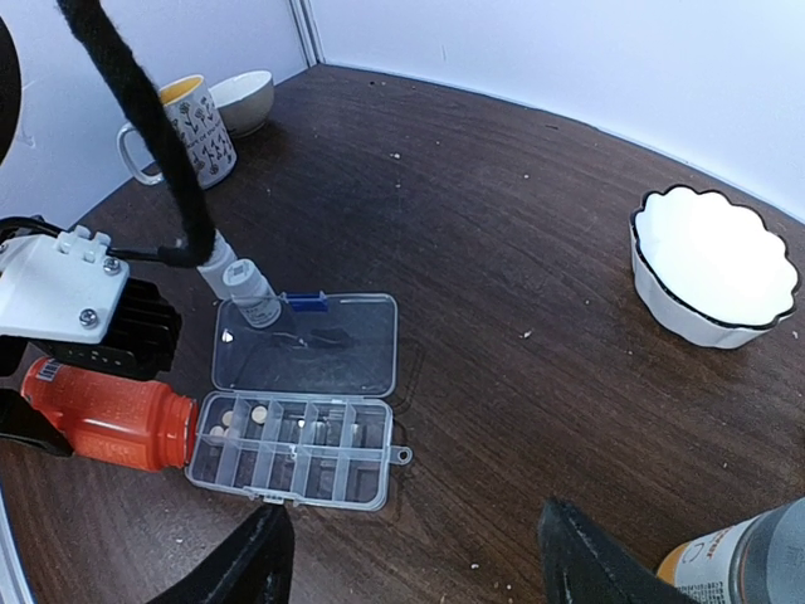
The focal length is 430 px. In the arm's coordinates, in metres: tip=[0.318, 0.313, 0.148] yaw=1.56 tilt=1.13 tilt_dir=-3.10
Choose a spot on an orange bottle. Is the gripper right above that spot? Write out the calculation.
Orange bottle: pixel (116, 420)
Spot straight below the gripper: (448, 570)
Error right in the picture ≈ -0.165 m
Error up in the picture ≈ 0.054 m
Picture right, in the arm's axes = (cos(yaw), sin(yaw)) = (cos(1.56), sin(1.56)) = (0.011, 1.000)
Picture up, in the arm's axes = (-sin(yaw), cos(yaw)) = (-1.000, 0.011)
Move = error right × picture right + error up × picture up = -0.165 × (0.011, 1.000) + 0.054 × (-1.000, 0.011) = (-0.056, -0.164) m
Target = tip + move = (0.318, 0.313) + (-0.056, -0.164) = (0.262, 0.149) m
Length of the move = √((-0.056)² + (-0.164)²) = 0.173 m
Lined up (within 0.02 m)? 0.173 ≥ 0.02, so no
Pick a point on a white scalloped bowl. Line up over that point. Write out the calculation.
White scalloped bowl: pixel (717, 277)
Spot straight below the gripper: (448, 570)
Error right in the picture ≈ 0.227 m
Error up in the picture ≈ 0.171 m
Picture right, in the arm's axes = (cos(yaw), sin(yaw)) = (cos(1.56), sin(1.56)) = (0.011, 1.000)
Picture up, in the arm's axes = (-sin(yaw), cos(yaw)) = (-1.000, 0.011)
Move = error right × picture right + error up × picture up = 0.227 × (0.011, 1.000) + 0.171 × (-1.000, 0.011) = (-0.169, 0.229) m
Target = tip + move = (0.318, 0.313) + (-0.169, 0.229) = (0.149, 0.542) m
Length of the move = √((-0.169)² + 0.229²) = 0.285 m
Lined up to begin with (within 0.02 m)? 0.285 ≥ 0.02, so no
